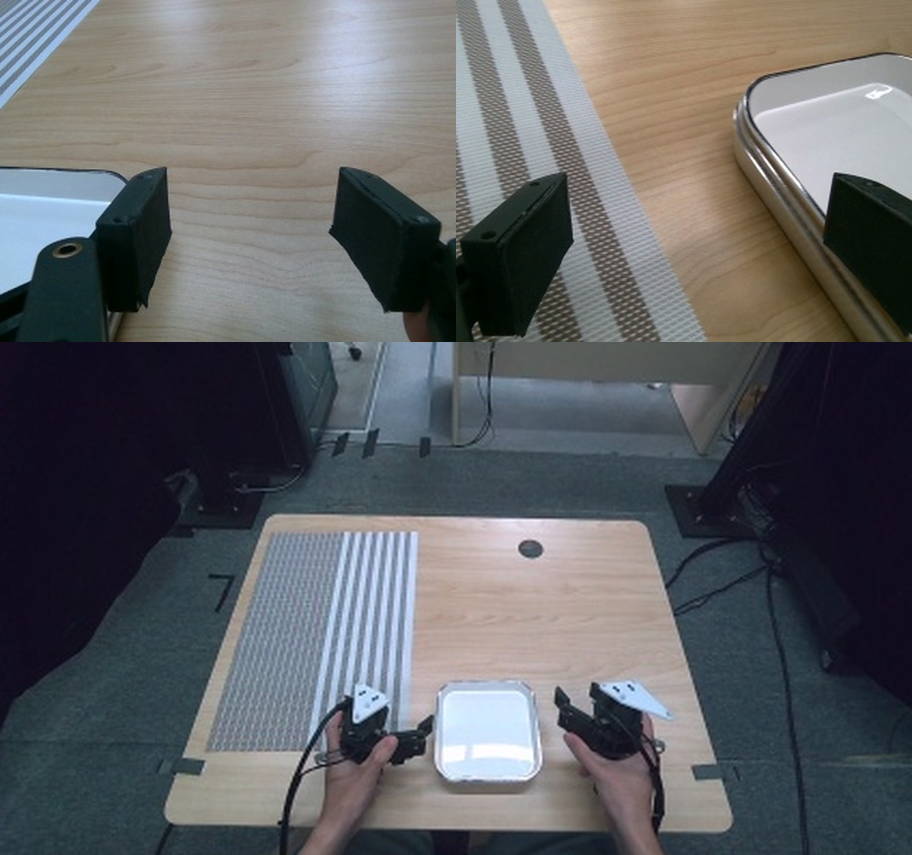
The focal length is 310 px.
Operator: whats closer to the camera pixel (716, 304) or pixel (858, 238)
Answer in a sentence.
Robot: That's pixel (858, 238).
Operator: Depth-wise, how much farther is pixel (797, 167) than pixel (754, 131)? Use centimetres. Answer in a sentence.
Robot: It's 2.2 cm farther away.
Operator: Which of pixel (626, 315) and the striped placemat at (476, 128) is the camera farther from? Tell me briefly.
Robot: The striped placemat at (476, 128).
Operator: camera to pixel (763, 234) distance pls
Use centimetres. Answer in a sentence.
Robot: I'd estimate 13.6 cm.
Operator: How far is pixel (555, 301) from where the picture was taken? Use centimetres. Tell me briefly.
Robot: Roughly 10.1 cm from the viewpoint.
